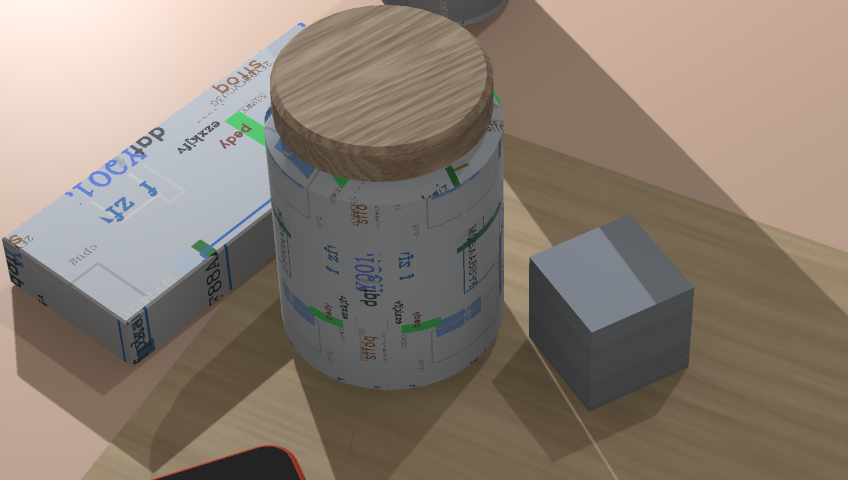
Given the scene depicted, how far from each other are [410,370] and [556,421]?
5.1 cm

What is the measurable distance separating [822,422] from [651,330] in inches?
2.55

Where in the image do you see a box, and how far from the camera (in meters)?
(159, 221), 0.874 meters

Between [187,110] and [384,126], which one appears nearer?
[384,126]

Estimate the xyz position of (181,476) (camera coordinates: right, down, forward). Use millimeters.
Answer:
(-78, 76, 814)

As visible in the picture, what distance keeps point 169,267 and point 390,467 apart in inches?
4.13

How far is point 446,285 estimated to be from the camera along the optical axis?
812 millimetres

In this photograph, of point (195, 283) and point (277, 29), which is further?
point (277, 29)

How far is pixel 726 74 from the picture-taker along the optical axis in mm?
954

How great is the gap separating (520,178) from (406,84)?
139mm

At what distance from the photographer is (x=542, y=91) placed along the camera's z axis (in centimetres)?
95.0

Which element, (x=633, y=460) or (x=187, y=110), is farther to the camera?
(x=187, y=110)

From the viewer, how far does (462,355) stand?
0.840 metres

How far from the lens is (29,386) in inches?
33.61

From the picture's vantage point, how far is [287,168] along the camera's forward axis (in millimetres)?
789

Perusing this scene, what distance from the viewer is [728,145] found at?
0.927 m

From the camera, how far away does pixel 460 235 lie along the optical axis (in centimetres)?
80.0

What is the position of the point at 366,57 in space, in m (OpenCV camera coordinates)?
(-0.018, -0.057, 0.796)
